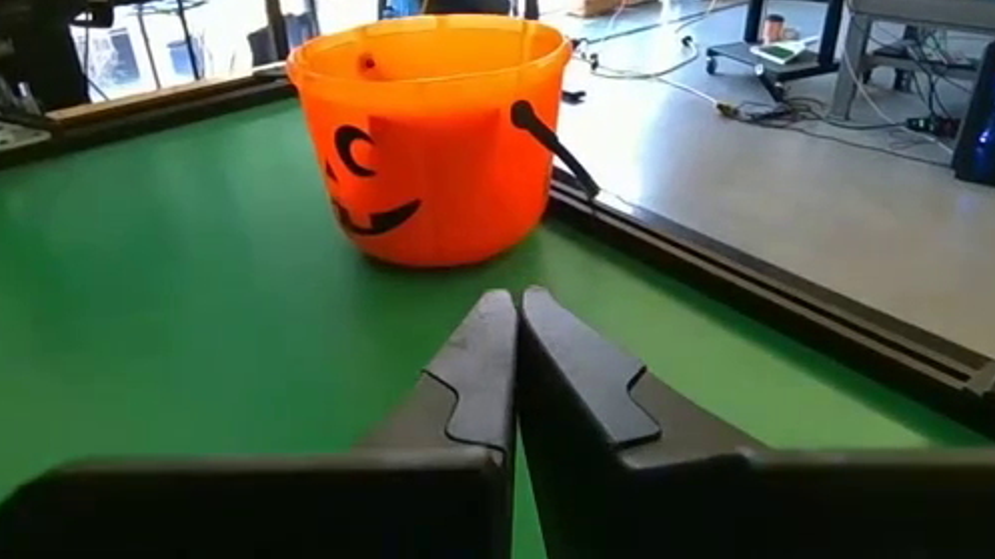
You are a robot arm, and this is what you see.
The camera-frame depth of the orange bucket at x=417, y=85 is 33.9 cm.
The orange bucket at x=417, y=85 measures 13.5 cm across.
